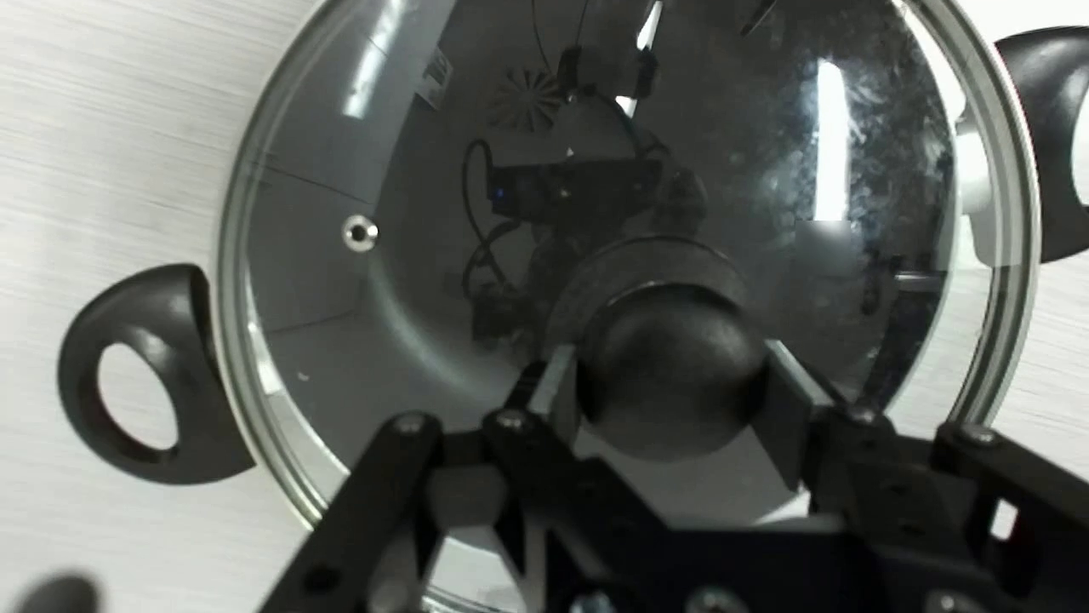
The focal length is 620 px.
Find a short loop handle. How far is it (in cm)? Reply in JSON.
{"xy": [200, 418], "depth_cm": 22.7}
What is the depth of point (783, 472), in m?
0.142
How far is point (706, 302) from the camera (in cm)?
15.4
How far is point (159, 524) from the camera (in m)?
0.366
